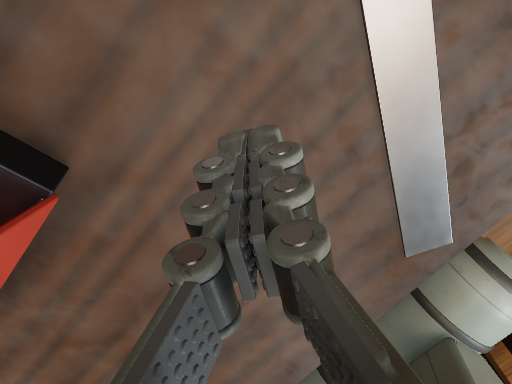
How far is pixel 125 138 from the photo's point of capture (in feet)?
1.022

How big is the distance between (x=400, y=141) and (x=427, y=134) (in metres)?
0.023

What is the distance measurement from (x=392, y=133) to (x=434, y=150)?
4.4cm

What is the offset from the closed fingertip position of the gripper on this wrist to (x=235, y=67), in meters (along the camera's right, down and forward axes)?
(-0.014, -0.085, 0.142)

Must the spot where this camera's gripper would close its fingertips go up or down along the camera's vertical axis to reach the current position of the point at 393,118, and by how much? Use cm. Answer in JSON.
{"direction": "up", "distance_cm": 5.3}

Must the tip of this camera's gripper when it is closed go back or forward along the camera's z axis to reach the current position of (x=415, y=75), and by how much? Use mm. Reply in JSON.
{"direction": "forward", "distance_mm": 155}

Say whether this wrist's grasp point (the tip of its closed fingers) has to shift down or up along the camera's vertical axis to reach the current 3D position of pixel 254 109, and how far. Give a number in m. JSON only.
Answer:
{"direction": "up", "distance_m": 0.057}

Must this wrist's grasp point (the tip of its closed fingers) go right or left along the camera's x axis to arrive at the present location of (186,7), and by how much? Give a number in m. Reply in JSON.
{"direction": "left", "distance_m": 0.047}

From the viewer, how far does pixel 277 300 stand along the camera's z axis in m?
0.420

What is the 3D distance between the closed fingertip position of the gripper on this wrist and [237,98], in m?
0.167

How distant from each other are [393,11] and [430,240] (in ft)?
0.735

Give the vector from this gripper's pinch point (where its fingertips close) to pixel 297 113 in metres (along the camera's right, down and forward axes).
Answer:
(0.034, -0.055, 0.165)

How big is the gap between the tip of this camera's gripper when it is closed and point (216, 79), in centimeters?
16.7

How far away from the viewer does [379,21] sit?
281 mm

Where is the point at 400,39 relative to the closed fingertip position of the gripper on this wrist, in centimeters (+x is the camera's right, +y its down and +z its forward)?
(10.8, -10.5, 14.0)

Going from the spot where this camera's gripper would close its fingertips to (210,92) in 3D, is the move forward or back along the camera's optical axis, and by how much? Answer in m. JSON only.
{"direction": "forward", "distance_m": 0.150}

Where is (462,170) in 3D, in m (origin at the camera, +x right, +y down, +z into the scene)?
(0.188, -0.020, 0.357)

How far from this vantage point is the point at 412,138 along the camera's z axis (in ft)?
1.089

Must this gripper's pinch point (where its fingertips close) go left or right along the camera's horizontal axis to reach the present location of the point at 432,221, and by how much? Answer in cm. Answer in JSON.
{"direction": "right", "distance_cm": 17.2}

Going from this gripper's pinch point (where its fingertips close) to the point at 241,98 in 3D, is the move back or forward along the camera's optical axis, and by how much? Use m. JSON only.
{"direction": "forward", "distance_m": 0.154}
